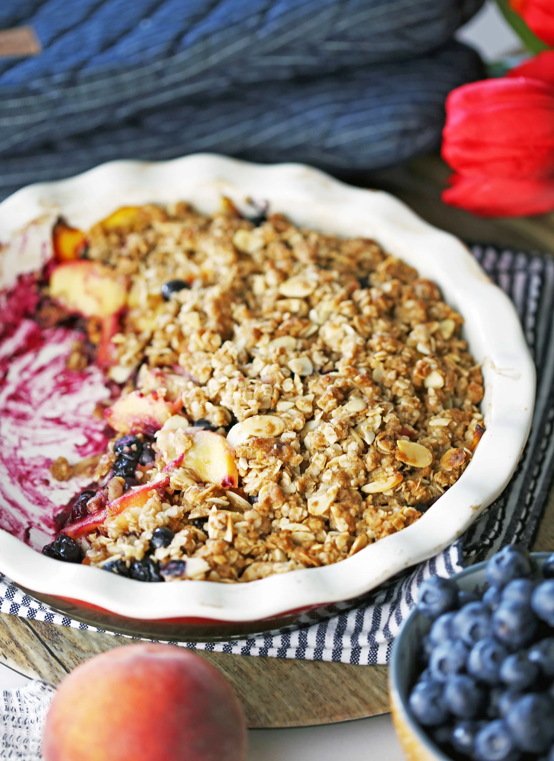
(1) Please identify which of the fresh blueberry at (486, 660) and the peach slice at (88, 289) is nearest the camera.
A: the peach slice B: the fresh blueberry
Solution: B
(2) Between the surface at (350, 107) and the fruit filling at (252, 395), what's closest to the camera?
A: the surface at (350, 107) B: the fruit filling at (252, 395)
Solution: B
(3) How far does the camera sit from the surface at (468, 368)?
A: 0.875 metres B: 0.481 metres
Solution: B
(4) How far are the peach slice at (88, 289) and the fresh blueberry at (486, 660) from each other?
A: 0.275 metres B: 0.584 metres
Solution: A
